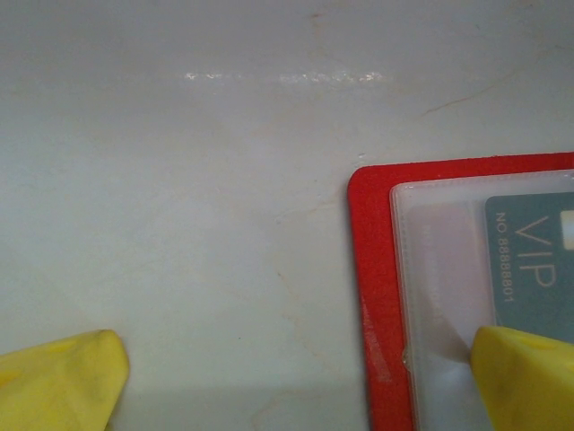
- Tell me the gap between the fingertips and the card at pixel [533, 260]. (Unit: cm)
= 7.4
